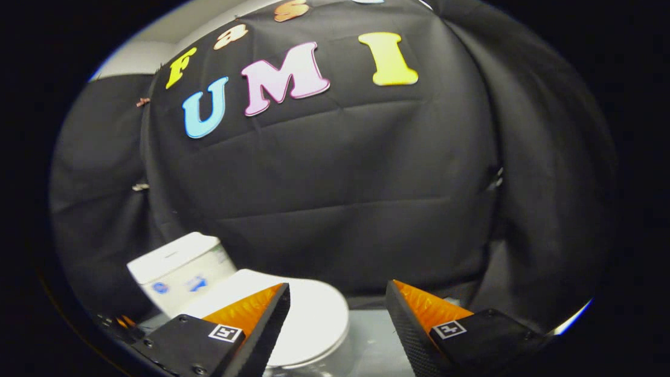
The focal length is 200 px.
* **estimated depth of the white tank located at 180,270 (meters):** 0.418
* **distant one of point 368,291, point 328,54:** point 368,291
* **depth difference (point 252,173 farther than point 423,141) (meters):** 0.185
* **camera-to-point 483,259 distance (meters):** 0.593
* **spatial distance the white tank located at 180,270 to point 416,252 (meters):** 0.827
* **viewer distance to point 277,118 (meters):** 0.701
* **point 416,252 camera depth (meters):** 0.667
